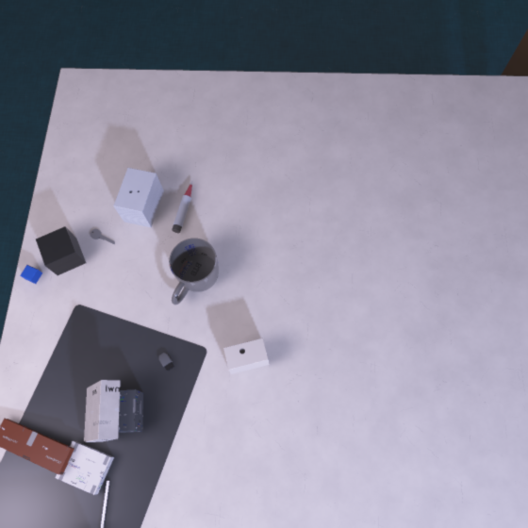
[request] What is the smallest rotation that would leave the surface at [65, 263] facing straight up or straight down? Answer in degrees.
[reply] 90
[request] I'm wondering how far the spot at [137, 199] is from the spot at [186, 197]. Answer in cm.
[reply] 9.6
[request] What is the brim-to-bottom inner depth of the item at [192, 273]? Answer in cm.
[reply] 6.3
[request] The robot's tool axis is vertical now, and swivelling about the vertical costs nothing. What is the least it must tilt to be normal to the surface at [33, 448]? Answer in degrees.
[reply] 8
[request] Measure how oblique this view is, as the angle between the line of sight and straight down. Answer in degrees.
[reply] 20
